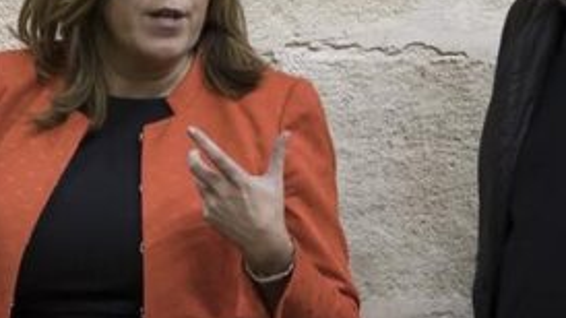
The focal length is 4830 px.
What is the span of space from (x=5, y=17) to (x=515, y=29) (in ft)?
3.08

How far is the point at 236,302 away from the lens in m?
6.80

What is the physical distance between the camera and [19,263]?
6.78 meters

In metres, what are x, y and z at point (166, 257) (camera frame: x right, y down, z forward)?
(-0.16, 0.14, 6.74)

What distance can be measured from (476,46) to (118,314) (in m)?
1.52

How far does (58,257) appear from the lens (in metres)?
6.76

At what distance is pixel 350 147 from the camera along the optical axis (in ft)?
26.2

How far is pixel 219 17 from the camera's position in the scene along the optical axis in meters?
7.08

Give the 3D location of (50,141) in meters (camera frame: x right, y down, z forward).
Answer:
(-0.33, -0.03, 6.93)

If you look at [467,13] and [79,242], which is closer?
[79,242]

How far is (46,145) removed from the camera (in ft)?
22.7

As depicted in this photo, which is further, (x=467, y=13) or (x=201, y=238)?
(x=467, y=13)

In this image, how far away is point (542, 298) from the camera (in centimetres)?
674

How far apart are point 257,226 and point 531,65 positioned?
2.21 ft

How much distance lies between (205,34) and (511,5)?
2.92ft

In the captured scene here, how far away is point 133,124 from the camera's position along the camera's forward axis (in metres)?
6.96

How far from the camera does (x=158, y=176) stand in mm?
6836

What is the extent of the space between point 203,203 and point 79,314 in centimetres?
29

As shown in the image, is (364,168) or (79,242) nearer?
(79,242)

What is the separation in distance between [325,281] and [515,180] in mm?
342

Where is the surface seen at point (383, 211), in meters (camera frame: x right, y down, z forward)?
(0.17, 0.09, 8.01)
